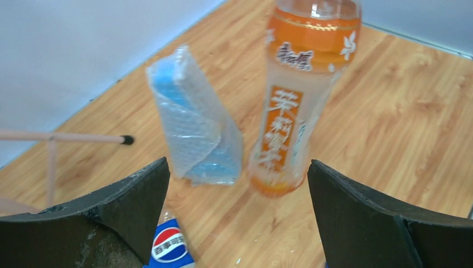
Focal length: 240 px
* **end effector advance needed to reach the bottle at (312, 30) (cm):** 5
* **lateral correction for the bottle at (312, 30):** right
